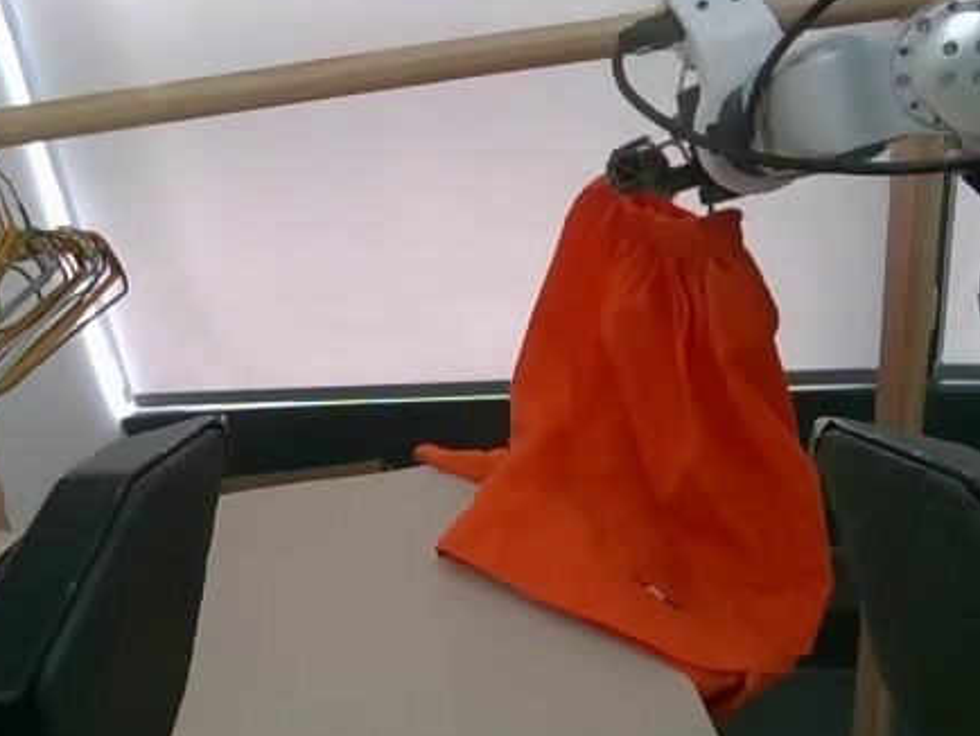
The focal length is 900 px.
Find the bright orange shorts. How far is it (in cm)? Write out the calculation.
Location: (653, 448)
Edge pixels: (572, 615), (772, 297)
Apparent size = √((772 - 572)² + (615 - 297)²) = 376 px
True size ≈ 24.4 cm
Distance from the camera = focal length × true size / apparent size = 900 × 24.4 / 376 = 58.4 cm
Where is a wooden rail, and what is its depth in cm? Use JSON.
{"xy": [396, 75], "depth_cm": 63.1}
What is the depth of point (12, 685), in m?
0.061
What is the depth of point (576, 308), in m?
0.638
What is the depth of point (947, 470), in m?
0.082
